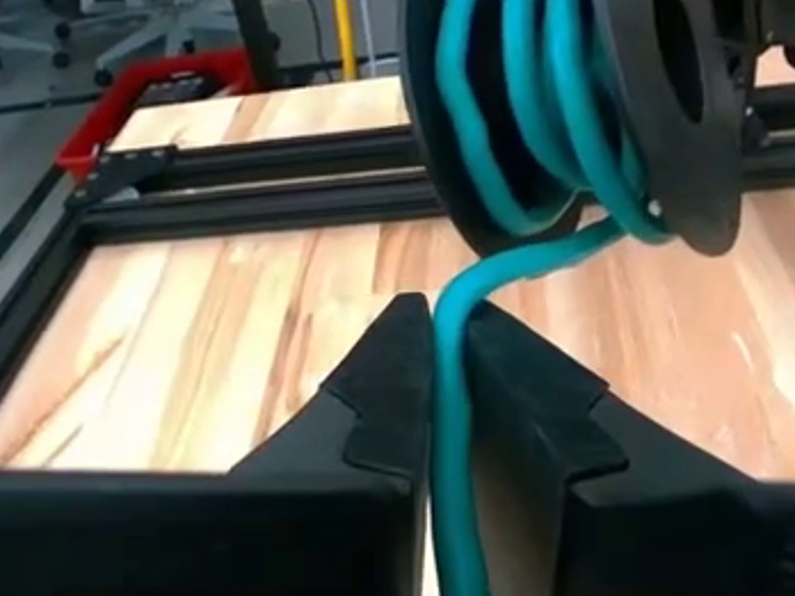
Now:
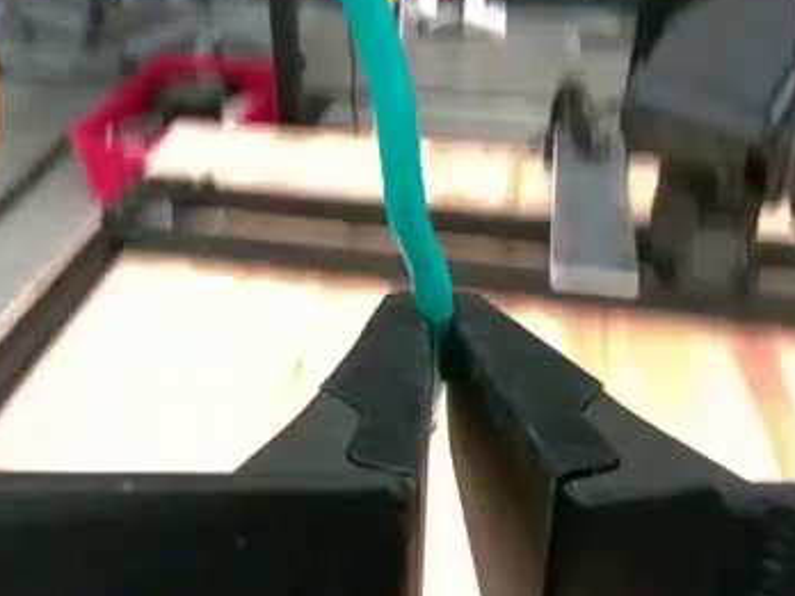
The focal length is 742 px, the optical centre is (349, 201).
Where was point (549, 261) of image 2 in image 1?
hidden
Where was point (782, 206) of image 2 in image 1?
[777, 54]
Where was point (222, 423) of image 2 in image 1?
[219, 396]
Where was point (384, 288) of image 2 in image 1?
[378, 234]
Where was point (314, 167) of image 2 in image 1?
[281, 120]
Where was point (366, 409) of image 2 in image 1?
on the gripper
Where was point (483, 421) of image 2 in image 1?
on the gripper
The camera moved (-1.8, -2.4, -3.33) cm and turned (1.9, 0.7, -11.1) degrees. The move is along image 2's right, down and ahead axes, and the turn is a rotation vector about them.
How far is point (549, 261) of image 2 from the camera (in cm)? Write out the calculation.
In image 1: hidden, so can't triangulate
Estimated depth: about 44.6 cm
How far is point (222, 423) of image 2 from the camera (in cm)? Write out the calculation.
In image 1: (219, 396)
Lens distortion: small
With the camera's turn undone = (219, 396) rotated by (-1.9, -0.7, 11.1) degrees = (171, 393)
Parallax in x = 171 - 222 = -51 px
Pixels from centre = 171 - 349 = -178 px
Depth = (focal length * move right - pixels from centre * move ahead) / parallax = (742 * (-1.8) - (-178) * (-3.33)) / (-51) = (-1335.6 - 592.74) / (-51) = -1928.34 / (-51) = 37.8 cm
